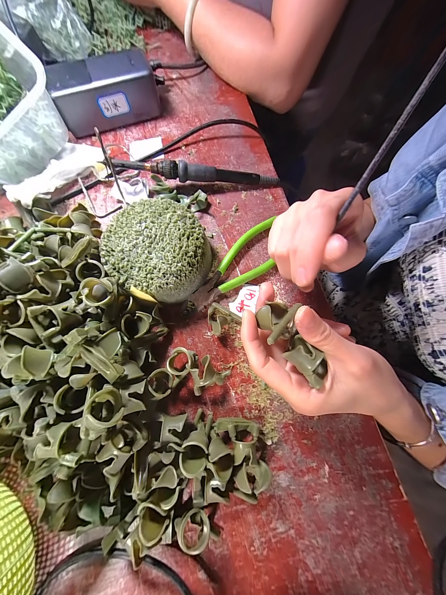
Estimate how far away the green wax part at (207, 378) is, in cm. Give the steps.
Opposite edges: (199, 395), (227, 370)
Real size ≈ 3.6 cm
Size in the image = sqrt((227 - 199)^2 + (395 - 370)^2) = 38 px
Focal length ≈ 190 px
Distance from the camera = focal length * real size / size in the image = 190 * 3.6 / 38 = 18.0 cm
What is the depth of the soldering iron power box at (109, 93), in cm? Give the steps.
Opposite edges: (54, 102), (155, 77)
Real size ≈ 14.0 cm
Size in the image = sqrt((155 - 54)^2 + (102 - 77)^2) = 104 px
Distance from the camera = focal length * real size / size in the image = 190 * 14.0 / 104 = 25.6 cm
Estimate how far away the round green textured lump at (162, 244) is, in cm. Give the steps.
Opposite edges: (99, 250), (211, 250)
Real size ≈ 12.0 cm
Size in the image = 211 - 99 = 112 px
Distance from the camera = focal length * real size / size in the image = 190 * 12.0 / 112 = 20.4 cm
